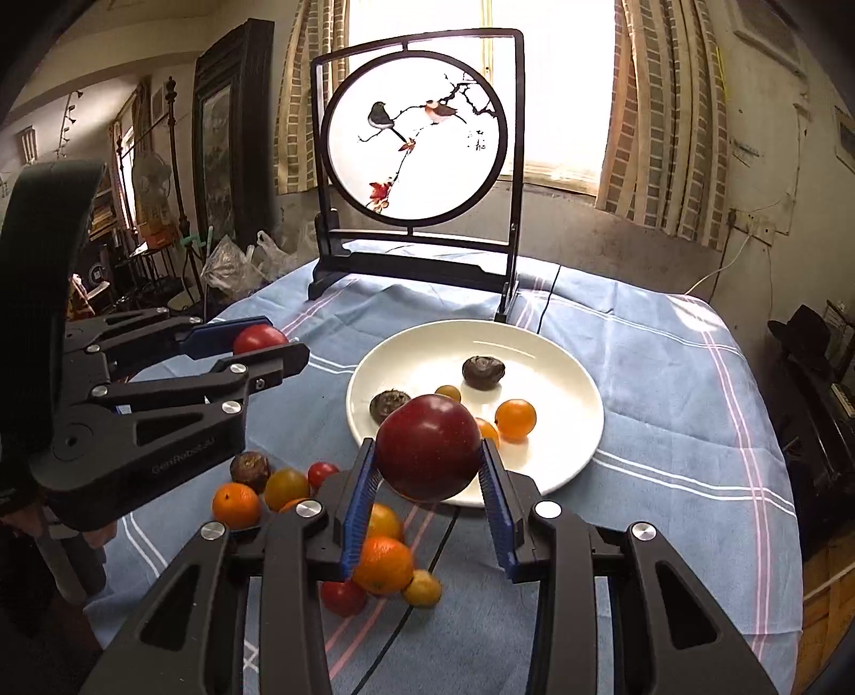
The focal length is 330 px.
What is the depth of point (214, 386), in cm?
10.4
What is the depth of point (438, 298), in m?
0.549
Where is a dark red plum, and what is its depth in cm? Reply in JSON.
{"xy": [427, 455], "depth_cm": 10.4}
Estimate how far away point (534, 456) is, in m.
0.284
